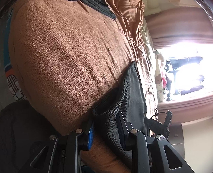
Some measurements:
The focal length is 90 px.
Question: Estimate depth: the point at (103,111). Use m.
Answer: 0.117 m

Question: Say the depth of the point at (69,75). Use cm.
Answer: 8.7 cm

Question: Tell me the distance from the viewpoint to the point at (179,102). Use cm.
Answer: 136.6 cm

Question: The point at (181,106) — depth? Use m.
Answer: 1.366 m

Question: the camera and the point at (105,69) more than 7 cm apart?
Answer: Yes

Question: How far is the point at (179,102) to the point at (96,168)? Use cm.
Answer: 200.6 cm

